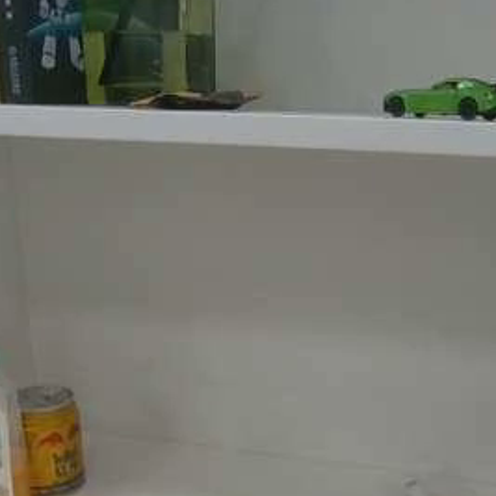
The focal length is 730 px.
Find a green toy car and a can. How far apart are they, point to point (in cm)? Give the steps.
Green toy car: pixel (467, 99), depth: about 43.8 cm
Can: pixel (47, 405), depth: about 64.8 cm
Offset in the image plane: about 39.3 cm
Depth offset = 64.8 - 43.8 = 21.0 cm
Distance = sqrt(offset in the image plane^2 + depth offset^2) = sqrt(39.3^2 + 21.0^2) = 44.6 cm
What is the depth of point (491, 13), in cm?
59.4
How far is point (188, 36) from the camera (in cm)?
52.8
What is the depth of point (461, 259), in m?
0.660
